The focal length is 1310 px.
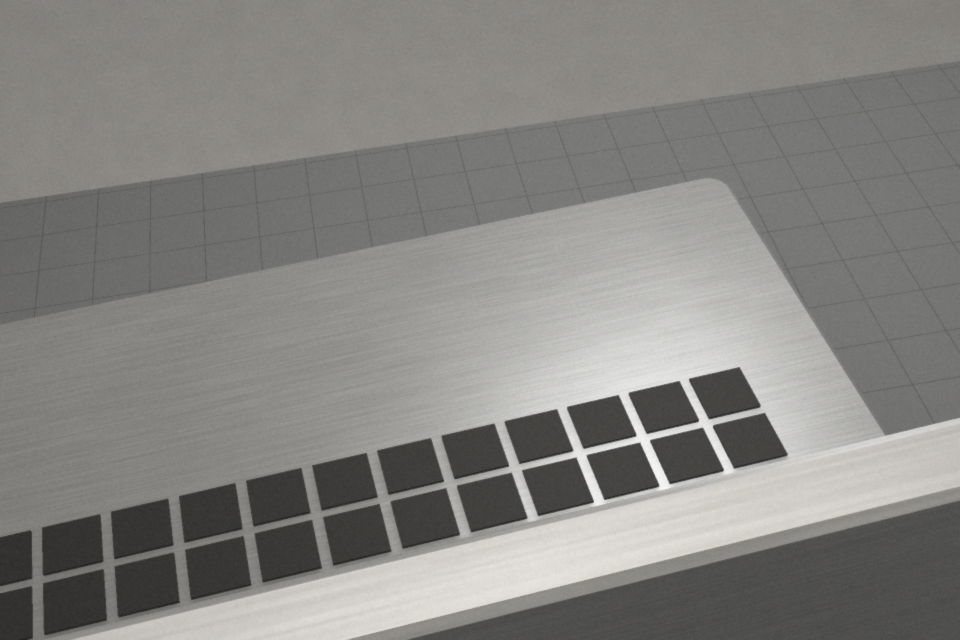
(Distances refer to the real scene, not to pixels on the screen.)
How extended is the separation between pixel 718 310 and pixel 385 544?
132mm

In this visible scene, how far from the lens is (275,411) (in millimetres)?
390

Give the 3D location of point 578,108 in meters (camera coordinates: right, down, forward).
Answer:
(0.128, -0.275, 1.703)

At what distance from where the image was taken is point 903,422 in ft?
1.280

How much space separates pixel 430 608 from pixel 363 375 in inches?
11.21

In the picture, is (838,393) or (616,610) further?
(838,393)

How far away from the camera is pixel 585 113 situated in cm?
169.5

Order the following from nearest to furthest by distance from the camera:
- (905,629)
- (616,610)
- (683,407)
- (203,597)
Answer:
(616,610), (905,629), (203,597), (683,407)

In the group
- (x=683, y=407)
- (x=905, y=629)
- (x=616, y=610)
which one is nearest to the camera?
(x=616, y=610)

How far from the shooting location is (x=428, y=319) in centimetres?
41.5

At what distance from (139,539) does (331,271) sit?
0.379 feet

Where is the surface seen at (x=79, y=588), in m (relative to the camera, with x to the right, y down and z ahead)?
(-0.106, 0.071, 0.348)

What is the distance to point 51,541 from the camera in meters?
0.359

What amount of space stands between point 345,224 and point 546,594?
0.360 metres

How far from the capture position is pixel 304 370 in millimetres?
402

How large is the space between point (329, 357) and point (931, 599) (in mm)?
272

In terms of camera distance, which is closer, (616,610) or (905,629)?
(616,610)

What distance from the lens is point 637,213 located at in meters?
0.446

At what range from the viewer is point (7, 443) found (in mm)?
387

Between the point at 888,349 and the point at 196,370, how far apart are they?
21.6 cm

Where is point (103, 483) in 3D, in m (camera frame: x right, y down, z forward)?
(-0.108, 0.047, 0.374)

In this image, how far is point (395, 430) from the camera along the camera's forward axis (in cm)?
38.3

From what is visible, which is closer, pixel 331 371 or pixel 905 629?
pixel 905 629
